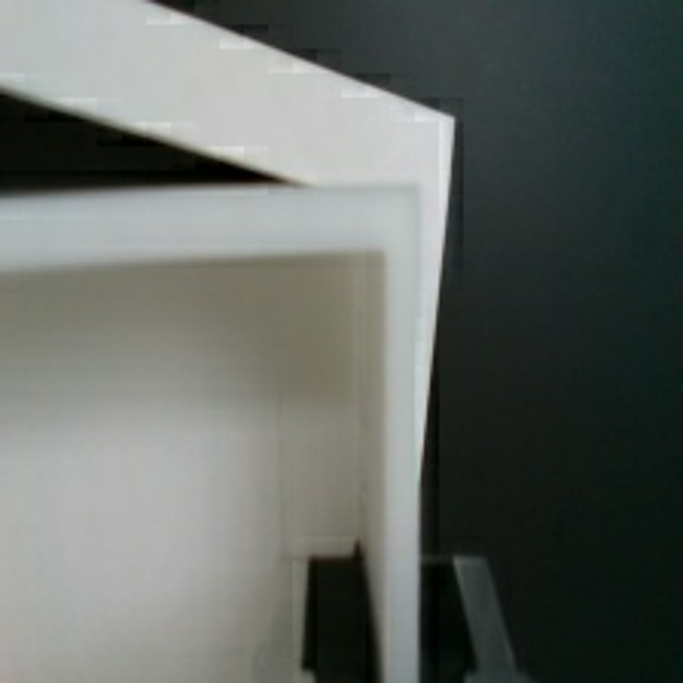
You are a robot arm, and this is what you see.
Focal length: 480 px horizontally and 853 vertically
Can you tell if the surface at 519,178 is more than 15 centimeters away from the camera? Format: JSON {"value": true}
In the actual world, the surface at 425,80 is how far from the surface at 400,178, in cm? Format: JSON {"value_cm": 4.1}
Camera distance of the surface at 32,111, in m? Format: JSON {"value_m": 0.159}
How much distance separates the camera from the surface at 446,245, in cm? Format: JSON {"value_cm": 19.0}
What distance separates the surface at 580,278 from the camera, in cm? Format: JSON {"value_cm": 20.3}
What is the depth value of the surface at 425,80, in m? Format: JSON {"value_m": 0.184}
